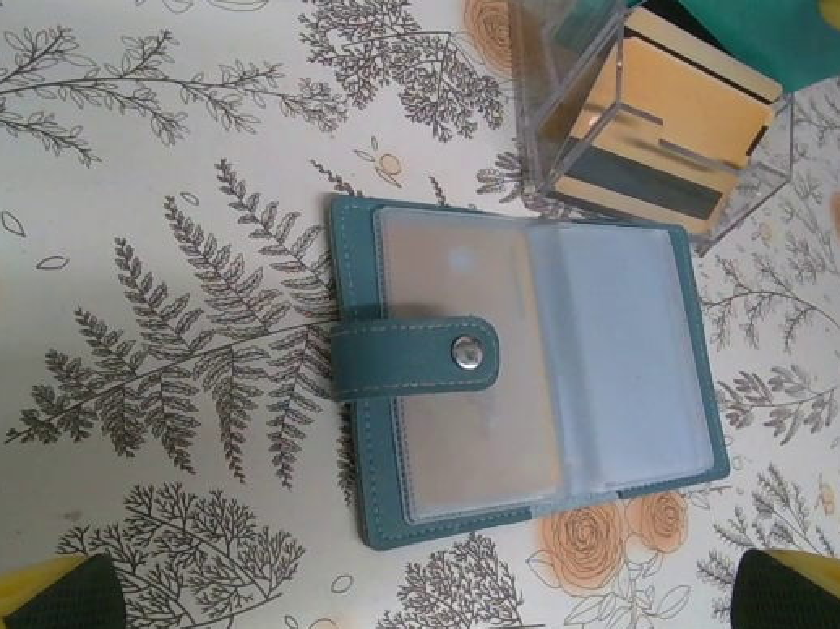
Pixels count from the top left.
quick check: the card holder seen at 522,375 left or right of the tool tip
Right
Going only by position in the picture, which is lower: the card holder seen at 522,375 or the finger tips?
The finger tips
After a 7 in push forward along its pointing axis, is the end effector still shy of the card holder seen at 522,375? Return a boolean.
False
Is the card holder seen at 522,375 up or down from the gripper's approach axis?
Down
